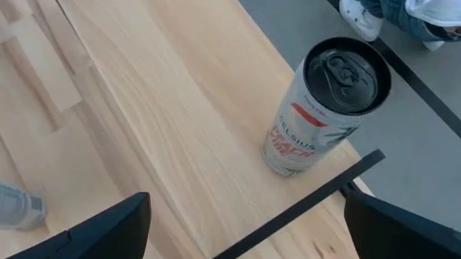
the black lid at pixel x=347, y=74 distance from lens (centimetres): 19.1
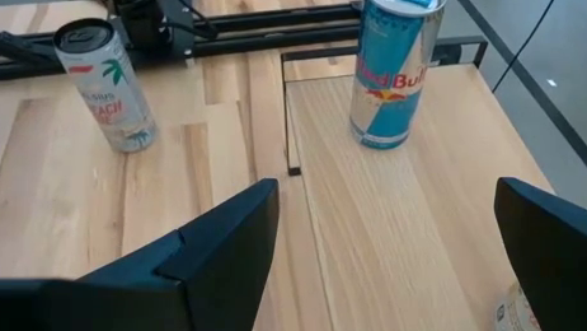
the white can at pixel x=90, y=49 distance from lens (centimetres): 38.9
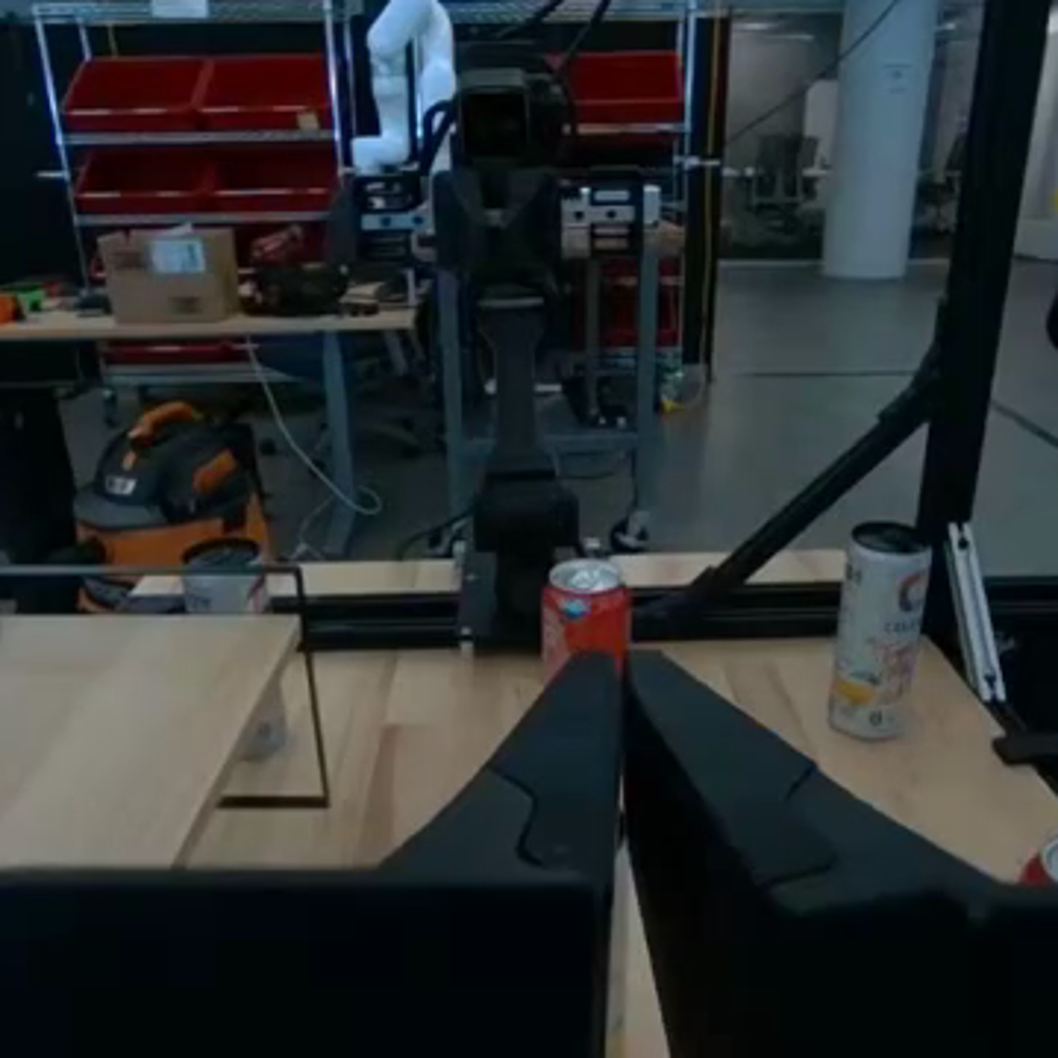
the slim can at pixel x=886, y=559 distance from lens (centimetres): 65.5
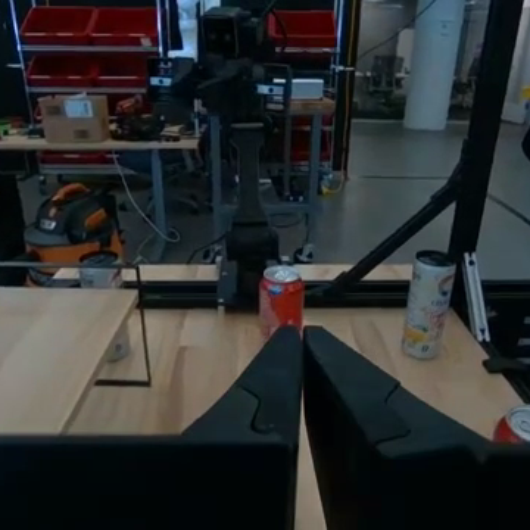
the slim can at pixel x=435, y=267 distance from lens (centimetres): 65.3
